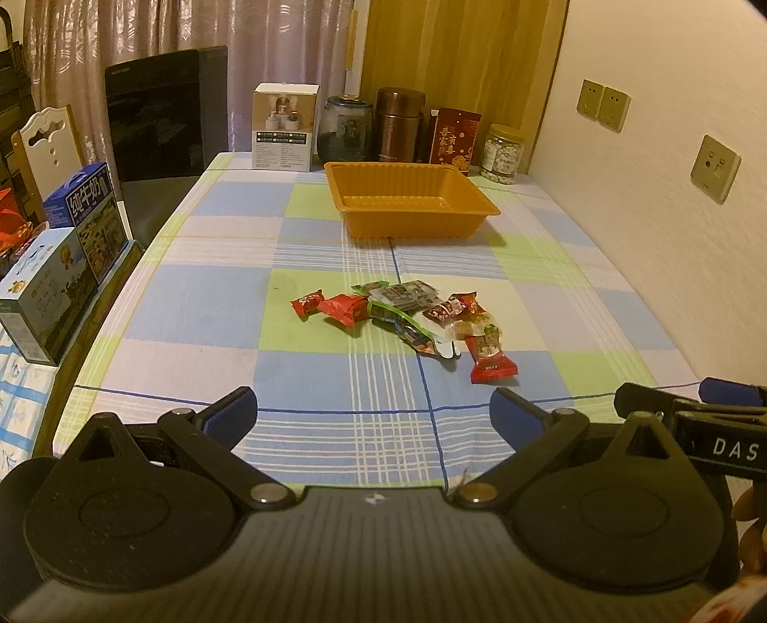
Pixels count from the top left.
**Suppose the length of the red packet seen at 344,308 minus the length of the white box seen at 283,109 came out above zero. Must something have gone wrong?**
yes

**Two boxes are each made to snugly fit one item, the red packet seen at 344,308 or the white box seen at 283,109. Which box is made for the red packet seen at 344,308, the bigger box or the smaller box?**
the smaller box

